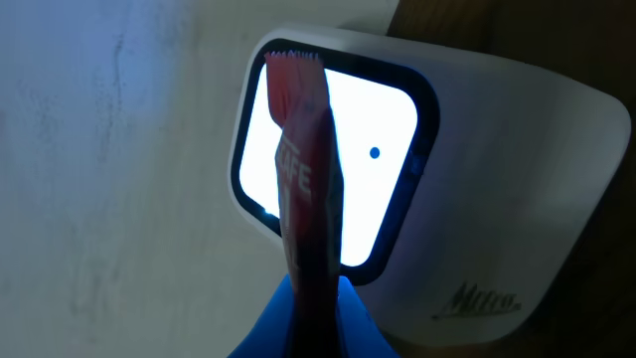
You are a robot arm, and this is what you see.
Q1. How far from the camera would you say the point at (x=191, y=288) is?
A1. 0.250 meters.

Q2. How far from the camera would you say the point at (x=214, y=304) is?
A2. 0.271 meters.

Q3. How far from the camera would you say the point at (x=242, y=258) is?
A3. 0.255 meters.

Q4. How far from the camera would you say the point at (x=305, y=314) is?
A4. 0.075 meters.

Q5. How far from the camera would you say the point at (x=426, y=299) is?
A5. 0.101 meters.

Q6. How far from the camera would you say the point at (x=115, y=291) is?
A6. 0.222 meters.

